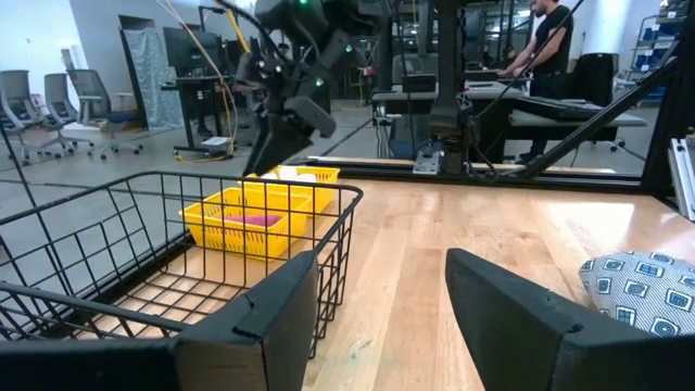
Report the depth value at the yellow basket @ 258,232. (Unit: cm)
The depth is 43.2 centimeters.
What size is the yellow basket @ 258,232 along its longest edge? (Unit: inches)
It comes to about 6.8 inches.
